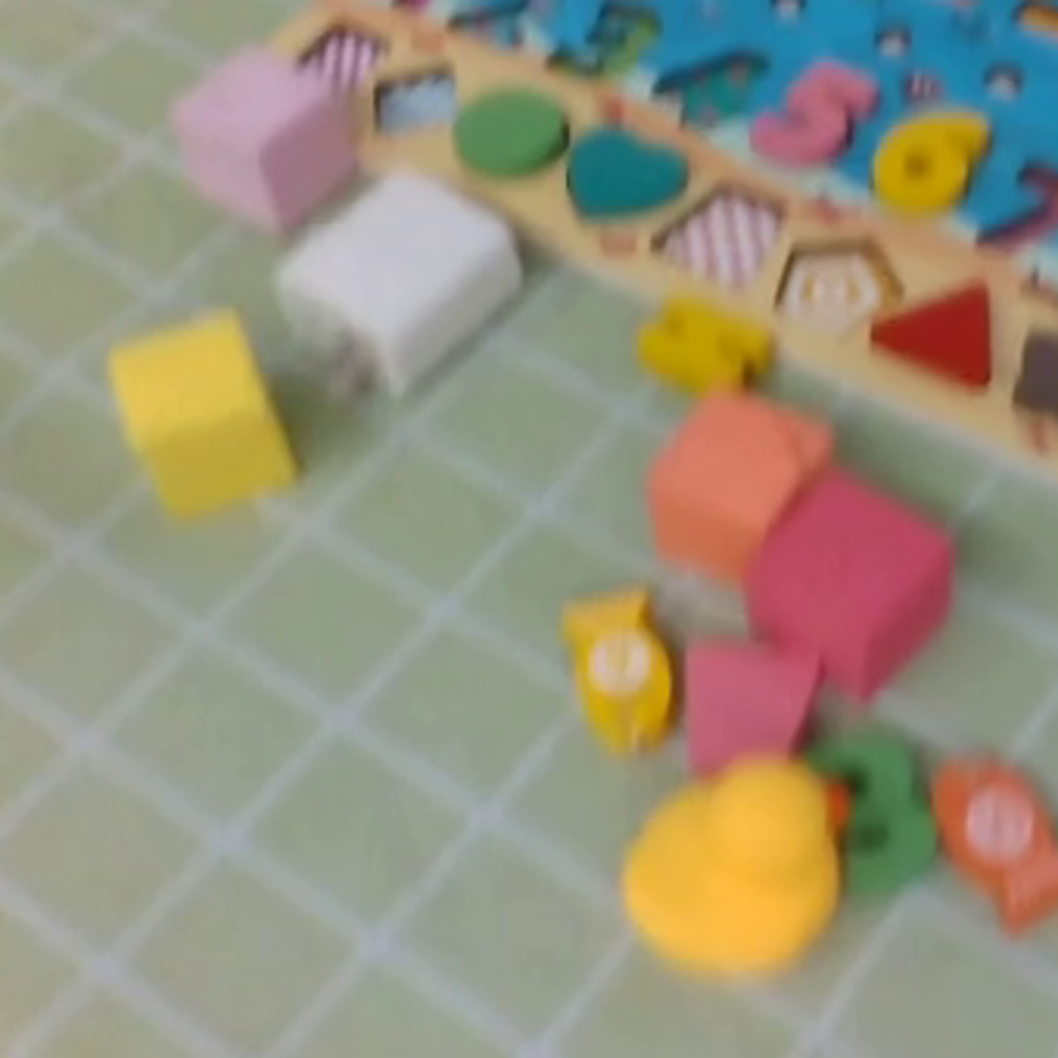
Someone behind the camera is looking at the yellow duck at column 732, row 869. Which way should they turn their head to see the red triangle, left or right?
Right
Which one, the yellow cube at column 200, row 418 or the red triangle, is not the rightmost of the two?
The yellow cube
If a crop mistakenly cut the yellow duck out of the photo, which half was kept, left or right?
Left
